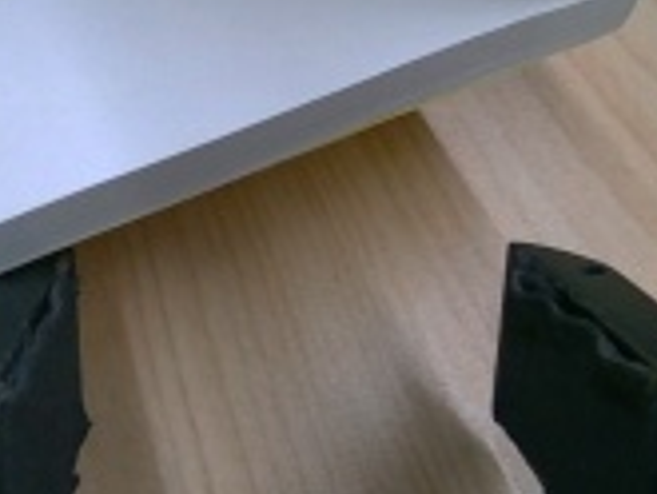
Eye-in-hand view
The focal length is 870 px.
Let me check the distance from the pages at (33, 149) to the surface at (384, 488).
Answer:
approx 6.0 cm
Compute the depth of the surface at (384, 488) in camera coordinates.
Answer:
I'd estimate 10.7 cm.
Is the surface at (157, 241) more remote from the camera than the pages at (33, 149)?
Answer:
Yes
